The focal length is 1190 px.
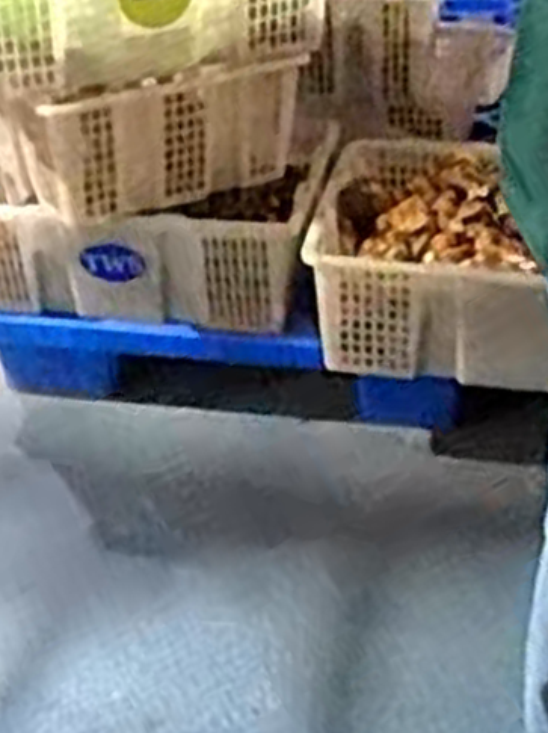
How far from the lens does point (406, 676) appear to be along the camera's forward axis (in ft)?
3.827

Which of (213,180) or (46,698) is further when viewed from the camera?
(213,180)

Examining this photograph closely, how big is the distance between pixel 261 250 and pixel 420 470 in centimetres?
33.2

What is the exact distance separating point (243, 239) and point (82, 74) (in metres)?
0.273

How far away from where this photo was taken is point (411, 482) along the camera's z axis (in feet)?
4.753

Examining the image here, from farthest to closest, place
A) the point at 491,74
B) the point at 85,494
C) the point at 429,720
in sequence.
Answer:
the point at 491,74
the point at 85,494
the point at 429,720

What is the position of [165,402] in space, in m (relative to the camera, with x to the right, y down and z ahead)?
(-0.138, 0.045, 1.498)

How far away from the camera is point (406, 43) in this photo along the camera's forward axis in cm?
161.0

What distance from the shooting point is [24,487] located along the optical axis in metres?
1.428

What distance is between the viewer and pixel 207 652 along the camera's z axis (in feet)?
4.015

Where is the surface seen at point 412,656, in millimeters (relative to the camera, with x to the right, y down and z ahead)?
(138, 289, 1193)

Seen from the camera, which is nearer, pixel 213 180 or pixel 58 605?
pixel 58 605

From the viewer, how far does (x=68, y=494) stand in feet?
4.611

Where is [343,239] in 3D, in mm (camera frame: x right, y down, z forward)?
(82, -150, 1397)

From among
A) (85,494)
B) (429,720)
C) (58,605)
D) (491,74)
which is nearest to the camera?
(429,720)

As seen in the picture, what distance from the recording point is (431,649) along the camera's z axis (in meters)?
1.210

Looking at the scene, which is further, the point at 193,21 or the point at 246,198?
the point at 246,198

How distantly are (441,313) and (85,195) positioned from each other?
418 mm

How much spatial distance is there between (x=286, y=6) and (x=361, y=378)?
439mm

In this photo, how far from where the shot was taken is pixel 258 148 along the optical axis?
1.437 m

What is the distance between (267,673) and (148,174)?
56.9cm

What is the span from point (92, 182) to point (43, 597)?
1.516 feet

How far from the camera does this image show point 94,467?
144.5 centimetres
